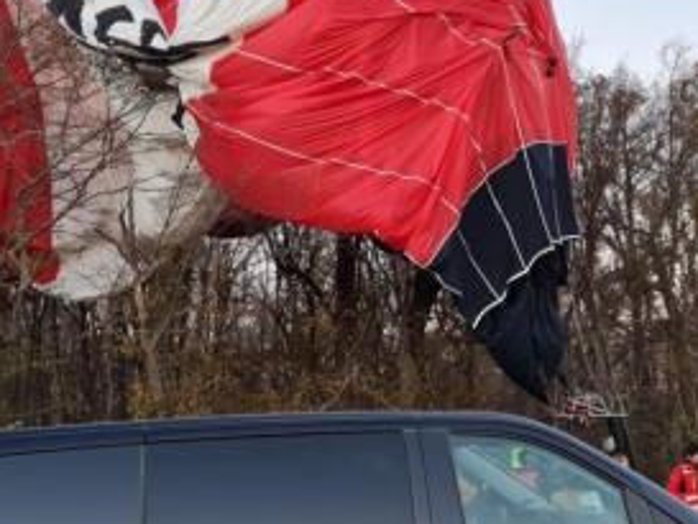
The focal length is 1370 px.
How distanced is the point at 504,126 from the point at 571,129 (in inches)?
97.6

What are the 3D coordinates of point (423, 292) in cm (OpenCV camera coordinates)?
(127, 52, 2352)

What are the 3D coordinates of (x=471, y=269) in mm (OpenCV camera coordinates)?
(1606, 98, 17967)

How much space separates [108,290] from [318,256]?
670 centimetres

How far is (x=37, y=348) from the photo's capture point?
2190 centimetres

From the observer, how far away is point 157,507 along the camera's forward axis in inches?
195

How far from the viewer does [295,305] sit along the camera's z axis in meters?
25.0

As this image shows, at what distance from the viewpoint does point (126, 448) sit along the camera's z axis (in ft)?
16.6

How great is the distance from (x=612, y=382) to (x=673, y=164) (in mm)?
7452

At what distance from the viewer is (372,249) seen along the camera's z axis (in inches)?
1004

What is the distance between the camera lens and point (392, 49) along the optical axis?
18426 millimetres

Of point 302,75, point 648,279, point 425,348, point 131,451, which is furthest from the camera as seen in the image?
point 648,279

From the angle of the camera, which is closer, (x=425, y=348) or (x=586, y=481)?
(x=586, y=481)

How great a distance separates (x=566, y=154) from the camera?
20038 mm

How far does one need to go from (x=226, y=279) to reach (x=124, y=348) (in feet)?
11.9

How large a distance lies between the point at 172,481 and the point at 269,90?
14.0 meters

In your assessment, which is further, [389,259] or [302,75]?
[389,259]

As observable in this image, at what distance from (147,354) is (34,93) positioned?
4.29 metres

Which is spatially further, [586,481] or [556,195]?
[556,195]

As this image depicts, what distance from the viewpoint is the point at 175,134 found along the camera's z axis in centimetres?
2016

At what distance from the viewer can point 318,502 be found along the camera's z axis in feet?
16.7

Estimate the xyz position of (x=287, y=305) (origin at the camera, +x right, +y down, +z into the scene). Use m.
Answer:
(-1.10, 0.78, 24.63)

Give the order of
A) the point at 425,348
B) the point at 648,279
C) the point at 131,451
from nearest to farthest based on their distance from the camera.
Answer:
the point at 131,451 → the point at 425,348 → the point at 648,279
